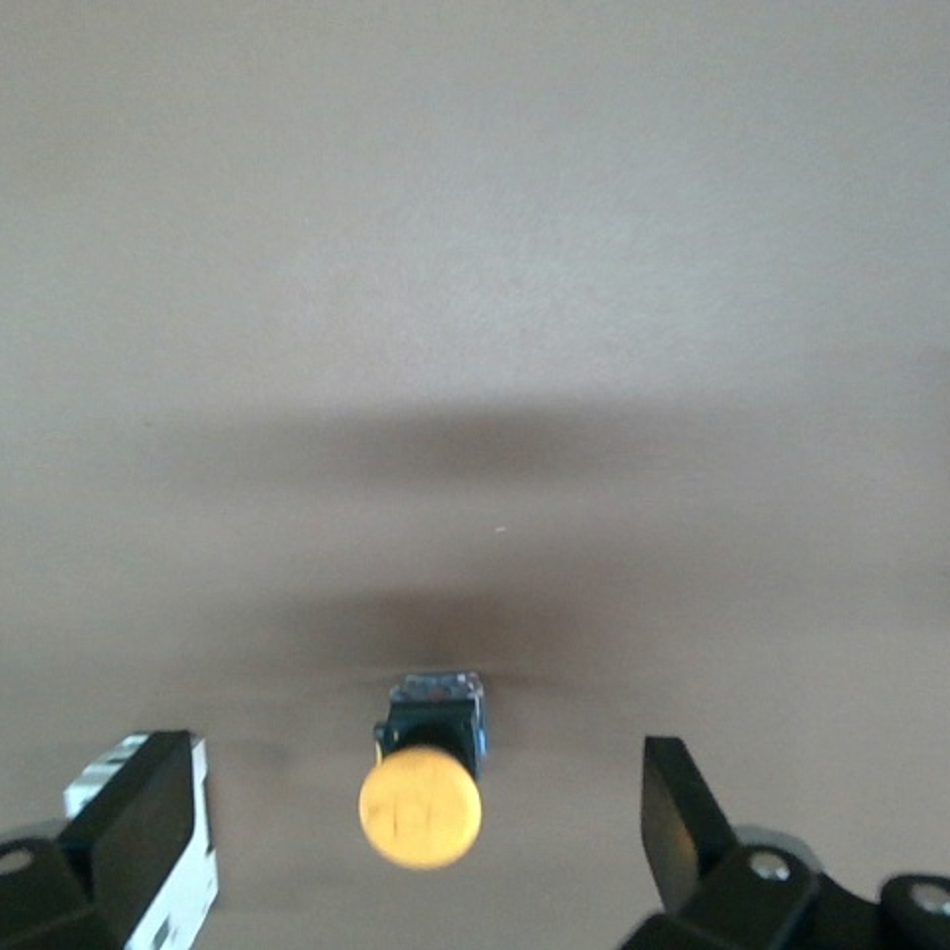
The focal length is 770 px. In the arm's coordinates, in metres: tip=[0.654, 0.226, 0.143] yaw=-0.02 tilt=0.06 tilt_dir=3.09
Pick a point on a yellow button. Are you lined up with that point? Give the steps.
Yellow button: pixel (422, 802)
Where the gripper would land: (465, 589)
Error right in the picture ~ -0.009 m
Error up in the picture ~ -0.049 m
Picture right, in the arm's axes = (cos(yaw), sin(yaw)) = (cos(-0.02), sin(-0.02)) = (1.000, -0.020)
Picture up, in the arm's axes = (-sin(yaw), cos(yaw)) = (0.020, 1.000)
Move = error right * picture right + error up * picture up = -0.009 * (1.000, -0.020) + (-0.049) * (0.020, 1.000) = (-0.010, -0.049) m
New position = tip + move = (0.654, 0.226) + (-0.010, -0.049) = (0.644, 0.177) m
Distance to move = sqrt((-0.010)**2 + (-0.049)**2) = 0.050 m
Lined up (within 0.02 m)? 0.050 >= 0.02, so no
